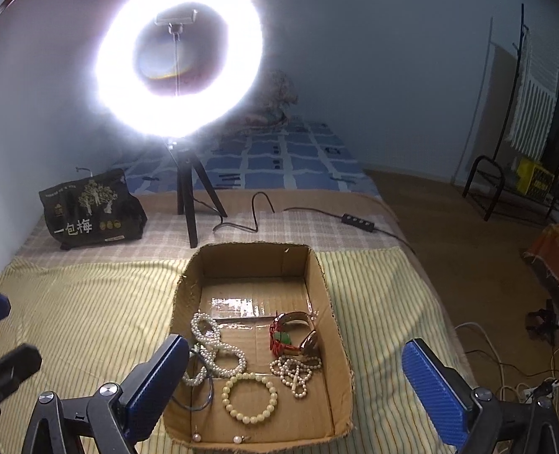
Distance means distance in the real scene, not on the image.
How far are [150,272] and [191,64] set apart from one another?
34.6cm

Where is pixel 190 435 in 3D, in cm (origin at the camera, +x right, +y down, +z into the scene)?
(-9.7, 20.9, 18.9)

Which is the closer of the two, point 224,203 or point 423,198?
point 224,203

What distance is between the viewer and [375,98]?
1.493 meters

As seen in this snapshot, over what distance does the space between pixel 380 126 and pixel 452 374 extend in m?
1.834

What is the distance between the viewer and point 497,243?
1136 mm

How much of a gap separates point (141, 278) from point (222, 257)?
0.153m

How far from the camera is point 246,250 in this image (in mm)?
368

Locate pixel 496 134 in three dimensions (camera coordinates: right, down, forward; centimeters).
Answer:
(178.6, -87.1, 149.5)

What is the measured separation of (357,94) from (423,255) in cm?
111.6

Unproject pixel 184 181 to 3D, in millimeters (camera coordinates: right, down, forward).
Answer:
(-172, -86, 442)

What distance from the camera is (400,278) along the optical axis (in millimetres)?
395

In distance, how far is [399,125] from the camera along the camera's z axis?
159.1cm

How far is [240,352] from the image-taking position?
276 mm

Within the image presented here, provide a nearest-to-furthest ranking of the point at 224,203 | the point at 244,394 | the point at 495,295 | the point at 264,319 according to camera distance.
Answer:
the point at 244,394
the point at 264,319
the point at 224,203
the point at 495,295

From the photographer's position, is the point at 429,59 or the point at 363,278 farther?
the point at 429,59

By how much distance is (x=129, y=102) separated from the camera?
34.3 centimetres

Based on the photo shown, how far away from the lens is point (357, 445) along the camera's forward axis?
18.7cm

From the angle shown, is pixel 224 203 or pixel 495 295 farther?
pixel 495 295

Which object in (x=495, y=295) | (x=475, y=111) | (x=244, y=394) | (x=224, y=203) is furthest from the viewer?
(x=475, y=111)

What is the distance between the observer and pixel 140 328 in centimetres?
30.3

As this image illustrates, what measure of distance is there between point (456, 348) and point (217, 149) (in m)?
0.996

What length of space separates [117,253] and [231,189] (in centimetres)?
34.7
